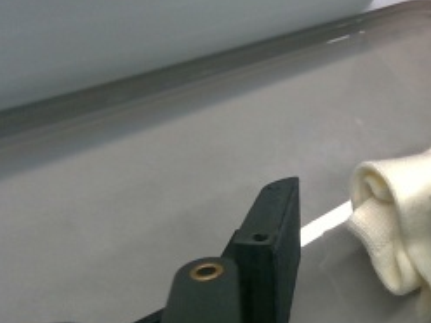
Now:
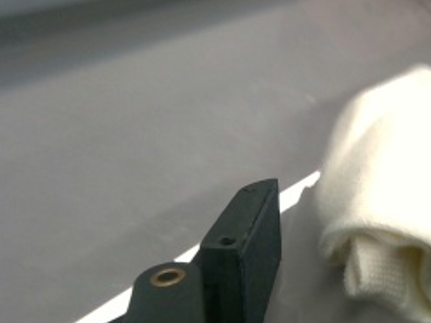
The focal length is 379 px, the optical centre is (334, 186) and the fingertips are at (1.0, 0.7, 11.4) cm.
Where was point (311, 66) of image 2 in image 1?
[383, 104]
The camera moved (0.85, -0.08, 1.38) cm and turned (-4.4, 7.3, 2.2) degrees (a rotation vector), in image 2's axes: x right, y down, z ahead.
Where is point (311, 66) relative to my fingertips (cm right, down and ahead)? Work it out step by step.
Same point in image 1: (383, 104)
Lens distortion: small
With the camera's turn undone = (383, 104) rotated by (4.4, -7.3, -2.2) degrees = (331, 73)
Disparity in x = 331 − 311 = 20 px
Pixels from centre = 331 − 334 = -3 px
Depth = (focal length × move right − pixels from centre × move ahead) / disparity = (379 × 0.85 − (-3) × 1.38) / 20 = (322.15 − (-4.14)) / 20 = 326.29 / 20 = 16.3 cm
Right of the camera = (x − centre x) × depth / focal length = (311 − 334) × 16.3 / 379 = -1.0 cm
Down from the camera = (y − centre y) × depth / focal length = (66 − 186) × 16.3 / 379 = -5.2 cm
From the fingertips = (right, down, depth) − fingertips = (-1.0, -5.2, 16.3) − (1.0, 0.7, 11.4) = (-2.0, -5.9, 4.9) cm
If I closed now, would that point be between the fingertips? no
